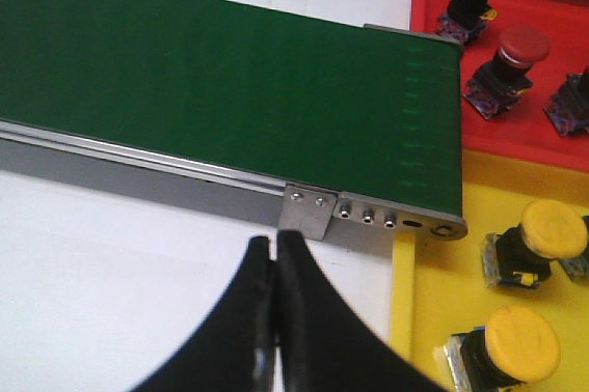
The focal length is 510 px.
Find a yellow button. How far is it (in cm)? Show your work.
Position in the image: (521, 342)
Opposite edges: (498, 368), (546, 320)
Size in the image = sqrt((546 - 498)^2 + (368 - 320)^2) = 68 px
Real size ≈ 3.7 cm
Depth = focal length * real size / size in the image = 510 * 3.7 / 68 = 27.8 cm
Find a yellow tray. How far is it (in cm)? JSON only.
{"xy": [442, 297], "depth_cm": 34.9}
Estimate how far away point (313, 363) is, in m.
0.07
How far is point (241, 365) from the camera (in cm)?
6.7
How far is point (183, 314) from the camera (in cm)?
33.6
